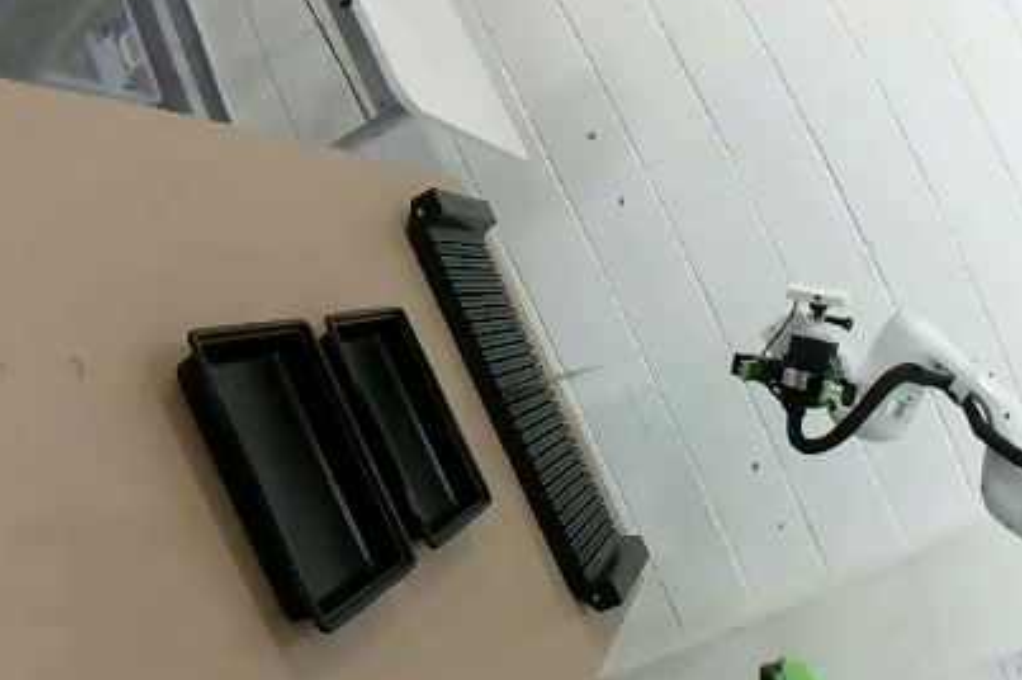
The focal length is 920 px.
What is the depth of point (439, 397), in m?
0.779
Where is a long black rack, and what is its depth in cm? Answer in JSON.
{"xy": [521, 399], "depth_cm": 99.4}
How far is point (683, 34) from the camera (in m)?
2.006
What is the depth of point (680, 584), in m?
2.157
